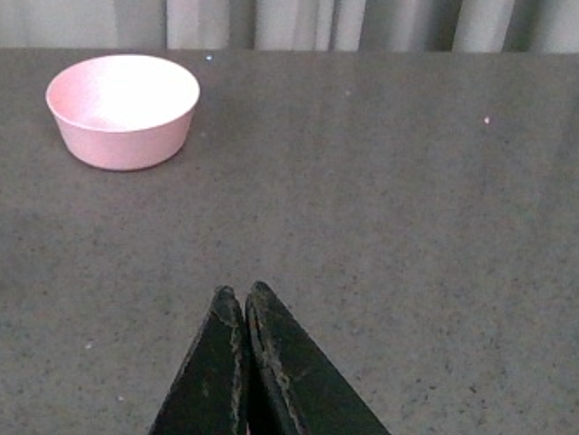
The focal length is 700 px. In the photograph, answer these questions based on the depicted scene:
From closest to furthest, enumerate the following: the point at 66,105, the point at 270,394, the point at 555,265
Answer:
1. the point at 270,394
2. the point at 555,265
3. the point at 66,105

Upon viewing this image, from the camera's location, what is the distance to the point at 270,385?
82 mm

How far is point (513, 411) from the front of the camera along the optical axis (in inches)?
15.34

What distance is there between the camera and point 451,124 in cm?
62.0

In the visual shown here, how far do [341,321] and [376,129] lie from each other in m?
0.226

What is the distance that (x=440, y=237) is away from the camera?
0.497m

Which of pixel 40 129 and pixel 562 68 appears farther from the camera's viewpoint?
pixel 562 68

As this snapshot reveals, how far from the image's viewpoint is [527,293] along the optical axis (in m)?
0.461

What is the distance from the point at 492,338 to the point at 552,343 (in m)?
0.033

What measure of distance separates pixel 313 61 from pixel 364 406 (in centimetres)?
64.3

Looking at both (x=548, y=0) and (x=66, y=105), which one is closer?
(x=66, y=105)

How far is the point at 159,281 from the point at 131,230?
2.08 inches

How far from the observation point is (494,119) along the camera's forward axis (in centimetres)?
63.5

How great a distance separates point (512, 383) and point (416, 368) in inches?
1.98

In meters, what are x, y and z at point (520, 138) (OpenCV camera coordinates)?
(0.192, -0.068, 0.611)

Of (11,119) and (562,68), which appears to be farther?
(562,68)

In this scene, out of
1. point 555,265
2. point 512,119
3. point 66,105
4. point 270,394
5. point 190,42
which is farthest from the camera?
point 190,42

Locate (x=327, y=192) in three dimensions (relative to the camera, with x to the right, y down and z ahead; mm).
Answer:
(27, -19, 524)

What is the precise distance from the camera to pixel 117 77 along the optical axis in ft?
1.865

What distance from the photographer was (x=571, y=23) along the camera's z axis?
0.720m

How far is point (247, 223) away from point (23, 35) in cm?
37.2

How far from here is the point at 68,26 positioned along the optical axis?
67.6 cm

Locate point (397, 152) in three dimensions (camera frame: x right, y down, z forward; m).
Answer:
(0.086, -0.054, 0.577)
